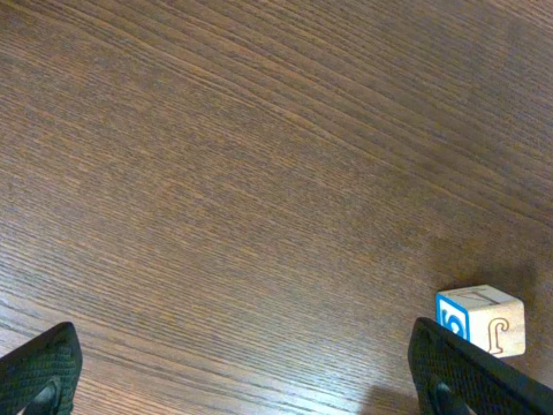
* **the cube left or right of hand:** Right.
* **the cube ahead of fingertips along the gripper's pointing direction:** 7.9 cm.
